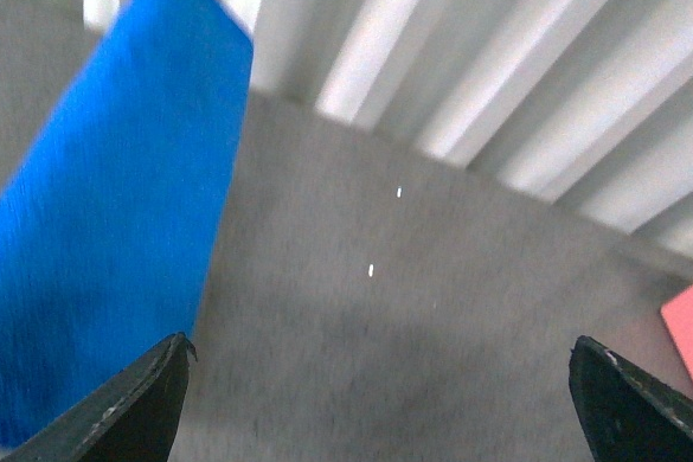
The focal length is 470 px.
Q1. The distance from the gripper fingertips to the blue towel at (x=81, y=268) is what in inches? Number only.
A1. 6.4

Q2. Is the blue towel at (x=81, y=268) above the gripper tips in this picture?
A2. yes

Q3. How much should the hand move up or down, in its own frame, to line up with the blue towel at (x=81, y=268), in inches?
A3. down 1.6

